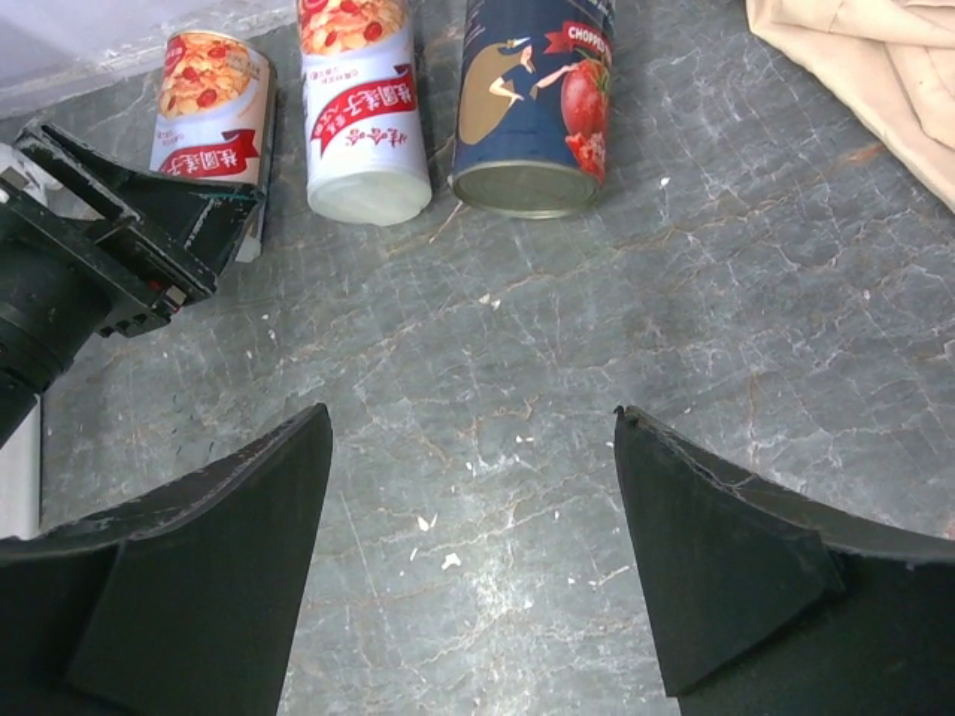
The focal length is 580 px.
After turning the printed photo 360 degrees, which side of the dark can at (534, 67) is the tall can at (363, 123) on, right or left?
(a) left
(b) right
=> (a) left
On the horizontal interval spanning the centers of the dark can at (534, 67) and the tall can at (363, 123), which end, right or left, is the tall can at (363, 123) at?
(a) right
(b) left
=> (b) left
